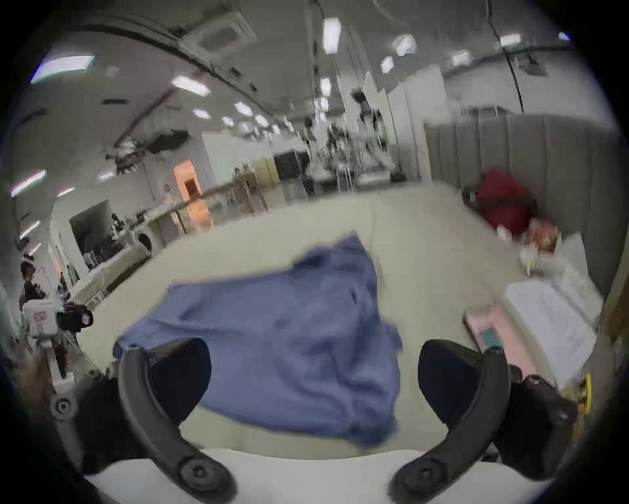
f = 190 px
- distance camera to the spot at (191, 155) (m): 5.6
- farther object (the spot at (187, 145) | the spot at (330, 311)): spot at (187, 145)
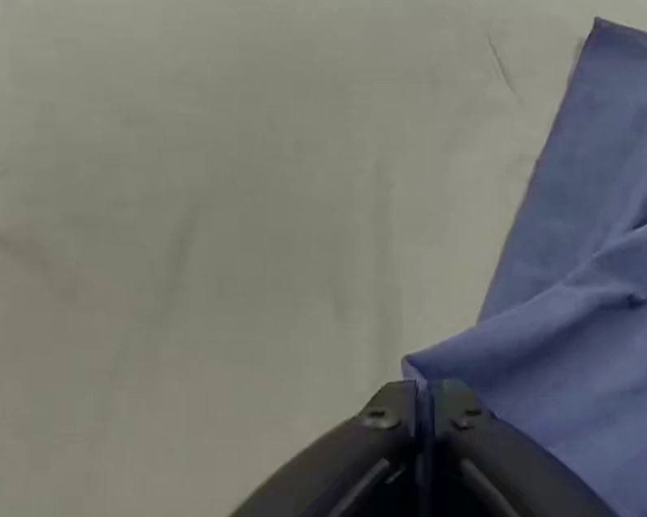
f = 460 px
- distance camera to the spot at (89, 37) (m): 0.4
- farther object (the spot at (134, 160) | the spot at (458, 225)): spot at (134, 160)
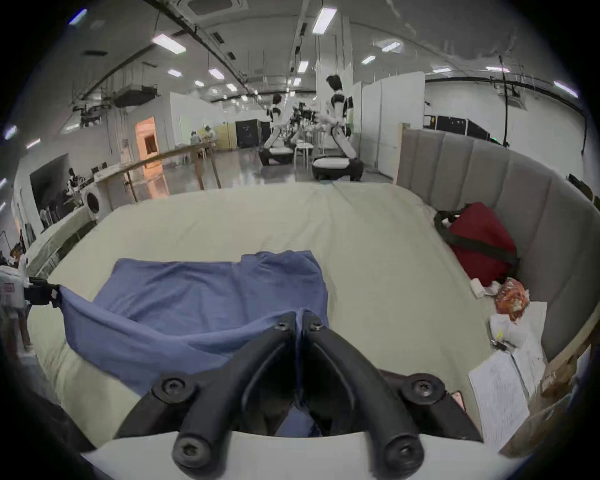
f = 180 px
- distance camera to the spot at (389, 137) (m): 2.3
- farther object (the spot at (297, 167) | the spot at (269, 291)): spot at (297, 167)
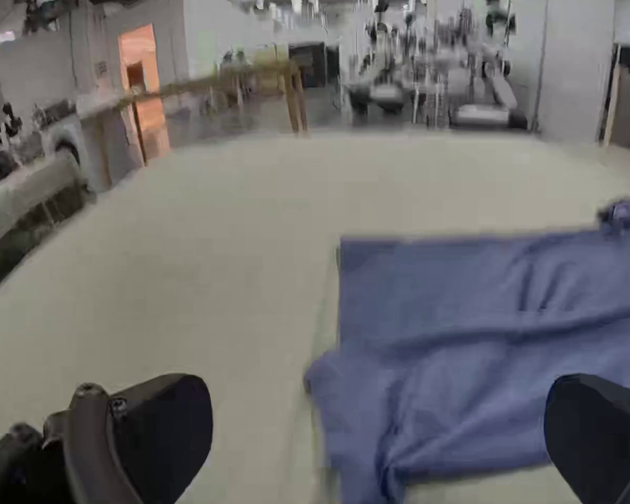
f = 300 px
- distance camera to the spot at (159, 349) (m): 0.3
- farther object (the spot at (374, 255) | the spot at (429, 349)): spot at (374, 255)
